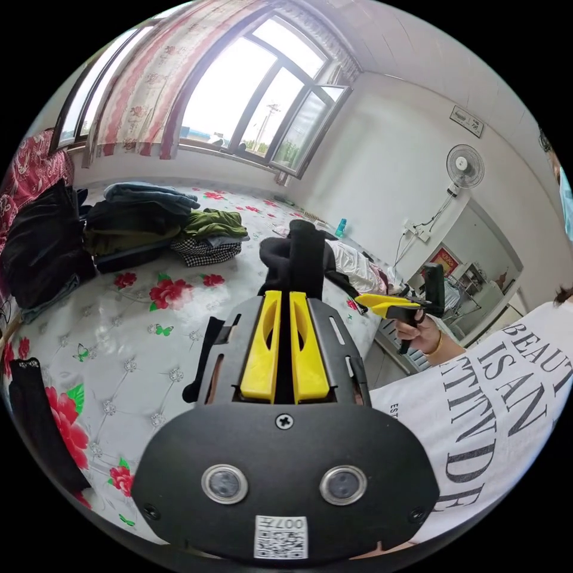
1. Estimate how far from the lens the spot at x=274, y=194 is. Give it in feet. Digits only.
7.2
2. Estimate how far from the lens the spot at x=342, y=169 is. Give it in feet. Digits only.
5.9
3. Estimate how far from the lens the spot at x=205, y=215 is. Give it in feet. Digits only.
1.9
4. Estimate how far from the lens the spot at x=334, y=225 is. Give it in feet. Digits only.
7.1
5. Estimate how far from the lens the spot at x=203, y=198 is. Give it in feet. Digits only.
3.8
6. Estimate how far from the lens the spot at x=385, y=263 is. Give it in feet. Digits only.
6.2
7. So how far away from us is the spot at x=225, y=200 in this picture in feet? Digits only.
4.3
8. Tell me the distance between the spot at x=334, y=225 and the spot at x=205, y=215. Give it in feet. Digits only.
6.4
